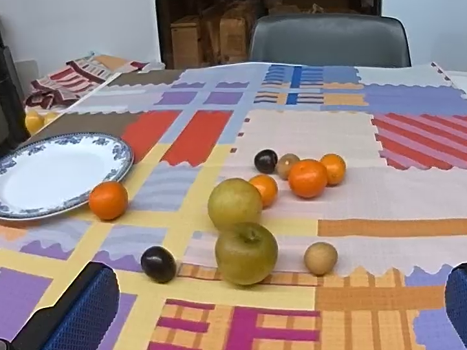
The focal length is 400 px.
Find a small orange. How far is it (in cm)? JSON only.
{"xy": [306, 178], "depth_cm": 39.1}
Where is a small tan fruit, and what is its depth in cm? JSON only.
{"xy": [320, 257], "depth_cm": 30.2}
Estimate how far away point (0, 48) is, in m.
1.63
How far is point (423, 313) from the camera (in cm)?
26.5
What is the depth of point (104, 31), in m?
1.77
